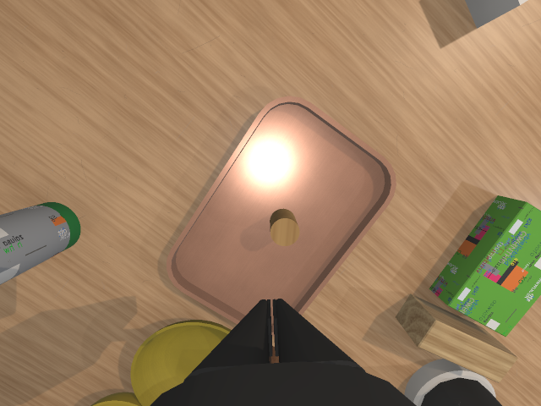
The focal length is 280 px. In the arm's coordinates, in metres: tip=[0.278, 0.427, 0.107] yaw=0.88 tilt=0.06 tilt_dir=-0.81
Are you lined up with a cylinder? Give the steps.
Cylinder: pixel (284, 227)
Spot straight below the gripper: (268, 223)
Offset right in the picture ≈ 0.013 m
Offset up in the picture ≈ 0.006 m
Picture right, in the arm's axes = (cos(yaw), sin(yaw)) = (cos(0.88), sin(0.88)) = (0.637, 0.771)
Picture up, in the arm's axes = (-sin(yaw), cos(yaw)) = (-0.771, 0.637)
Move = offset right · picture right + offset up · picture up = 0.013 · (0.637, 0.771) + 0.006 · (-0.771, 0.637) = (0.004, 0.014) m
New position = tip + move = (0.278, 0.427) + (0.004, 0.014) = (0.282, 0.441) m
Length of the move = √(0.004² + 0.014²) = 0.015 m
Lined up (within 0.02 m)? 0.015 < 0.02, so yes
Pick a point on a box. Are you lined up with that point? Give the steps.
Box: pixel (496, 266)
Spot straight below the gripper: (268, 223)
Offset right in the picture ≈ 0.201 m
Offset up in the picture ≈ -0.042 m
Picture right, in the arm's axes = (cos(yaw), sin(yaw)) = (cos(0.88), sin(0.88)) = (0.637, 0.771)
Picture up, in the arm's axes = (-sin(yaw), cos(yaw)) = (-0.771, 0.637)
Move = offset right · picture right + offset up · picture up = 0.201 · (0.637, 0.771) + (-0.042) · (-0.771, 0.637) = (0.160, 0.128) m
New position = tip + move = (0.278, 0.427) + (0.160, 0.128) = (0.438, 0.555) m
Length of the move = √(0.160² + 0.128²) = 0.205 m
Lined up (within 0.02 m)? 0.205 ≥ 0.02, so no
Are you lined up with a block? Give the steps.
Block: pixel (455, 338)
Spot straight below the gripper: (268, 223)
Offset right in the picture ≈ 0.161 m
Offset up in the picture ≈ -0.102 m
Picture right, in the arm's axes = (cos(yaw), sin(yaw)) = (cos(0.88), sin(0.88)) = (0.637, 0.771)
Picture up, in the arm's axes = (-sin(yaw), cos(yaw)) = (-0.771, 0.637)
Move = offset right · picture right + offset up · picture up = 0.161 · (0.637, 0.771) + (-0.102) · (-0.771, 0.637) = (0.181, 0.059) m
New position = tip + move = (0.278, 0.427) + (0.181, 0.059) = (0.459, 0.486) m
Length of the move = √(0.181² + 0.059²) = 0.190 m
Lined up (within 0.02 m)? 0.190 ≥ 0.02, so no
